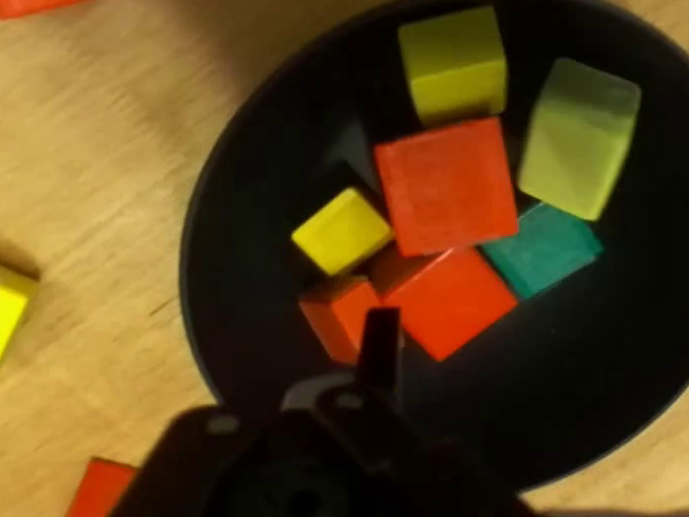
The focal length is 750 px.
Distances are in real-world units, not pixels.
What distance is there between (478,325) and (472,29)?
10.3 centimetres

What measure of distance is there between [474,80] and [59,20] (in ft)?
0.413

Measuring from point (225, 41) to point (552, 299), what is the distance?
0.151 m

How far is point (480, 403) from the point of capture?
28.6 cm

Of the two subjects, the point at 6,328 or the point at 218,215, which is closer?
the point at 218,215

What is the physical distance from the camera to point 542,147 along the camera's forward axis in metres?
0.224

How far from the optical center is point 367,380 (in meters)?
0.128

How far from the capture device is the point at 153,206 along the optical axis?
267mm

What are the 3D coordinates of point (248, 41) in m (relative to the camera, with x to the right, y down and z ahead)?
(-0.029, -0.069, 0.244)

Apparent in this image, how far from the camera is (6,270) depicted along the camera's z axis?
266 mm

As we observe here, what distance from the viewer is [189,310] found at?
21.0cm

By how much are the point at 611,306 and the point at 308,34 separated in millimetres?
144

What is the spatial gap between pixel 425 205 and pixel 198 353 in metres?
0.080

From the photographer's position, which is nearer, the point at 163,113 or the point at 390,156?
the point at 390,156

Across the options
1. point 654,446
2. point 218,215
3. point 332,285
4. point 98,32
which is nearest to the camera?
point 218,215

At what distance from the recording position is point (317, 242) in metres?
0.255

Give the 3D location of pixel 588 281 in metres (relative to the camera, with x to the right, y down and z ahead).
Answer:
(0.093, 0.009, 0.277)

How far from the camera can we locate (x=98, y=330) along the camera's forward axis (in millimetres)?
287

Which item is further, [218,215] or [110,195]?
[110,195]

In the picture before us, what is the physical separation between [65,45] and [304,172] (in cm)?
8.1

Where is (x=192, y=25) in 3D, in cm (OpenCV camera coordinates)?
(-4.6, -7.2, 24.1)

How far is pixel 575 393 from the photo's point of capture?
0.882 ft

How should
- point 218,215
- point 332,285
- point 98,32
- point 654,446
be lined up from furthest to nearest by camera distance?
point 654,446 > point 332,285 > point 98,32 > point 218,215
